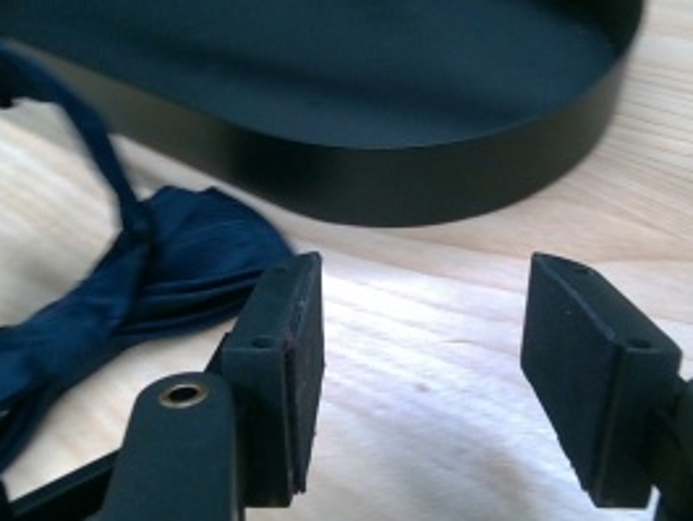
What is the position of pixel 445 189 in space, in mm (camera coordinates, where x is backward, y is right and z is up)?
(-151, 27, 19)

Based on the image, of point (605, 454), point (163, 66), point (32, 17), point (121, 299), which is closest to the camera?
point (605, 454)

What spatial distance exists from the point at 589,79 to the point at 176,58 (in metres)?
0.156

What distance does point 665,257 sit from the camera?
0.146 m

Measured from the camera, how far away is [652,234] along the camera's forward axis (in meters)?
0.151

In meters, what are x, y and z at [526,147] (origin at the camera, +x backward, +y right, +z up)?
(-0.147, 0.047, 0.029)

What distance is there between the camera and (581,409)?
3.09 inches

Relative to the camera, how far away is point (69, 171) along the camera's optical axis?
0.201m

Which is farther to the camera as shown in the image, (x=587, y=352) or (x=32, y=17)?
(x=32, y=17)

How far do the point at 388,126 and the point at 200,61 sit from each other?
0.087 meters

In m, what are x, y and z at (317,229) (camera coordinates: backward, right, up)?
(-0.168, -0.008, 0.009)

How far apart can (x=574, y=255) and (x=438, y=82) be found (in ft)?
0.275

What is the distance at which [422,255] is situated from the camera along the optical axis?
0.516 feet

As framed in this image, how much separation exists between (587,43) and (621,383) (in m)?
0.171

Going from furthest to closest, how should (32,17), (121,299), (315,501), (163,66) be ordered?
1. (32,17)
2. (163,66)
3. (121,299)
4. (315,501)

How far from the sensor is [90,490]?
0.065 metres

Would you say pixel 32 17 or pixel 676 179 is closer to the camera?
pixel 676 179

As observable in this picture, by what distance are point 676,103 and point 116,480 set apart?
0.197 m

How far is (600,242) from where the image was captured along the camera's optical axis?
0.152m

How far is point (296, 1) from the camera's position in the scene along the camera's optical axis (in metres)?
0.246

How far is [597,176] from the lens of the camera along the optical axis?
166 mm

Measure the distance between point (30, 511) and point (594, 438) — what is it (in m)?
0.069

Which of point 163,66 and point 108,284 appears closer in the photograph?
point 108,284
